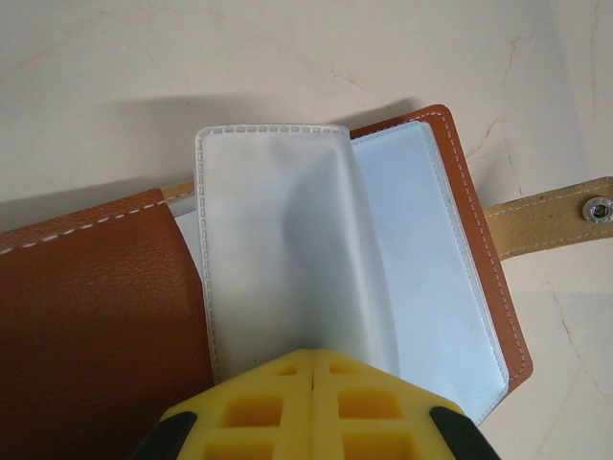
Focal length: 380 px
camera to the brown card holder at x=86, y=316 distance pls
7.4 cm
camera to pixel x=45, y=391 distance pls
7.0 cm
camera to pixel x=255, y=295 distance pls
8.8 cm
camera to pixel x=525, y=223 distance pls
13.4 cm
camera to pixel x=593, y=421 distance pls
20.0 cm
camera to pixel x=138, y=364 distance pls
7.8 cm
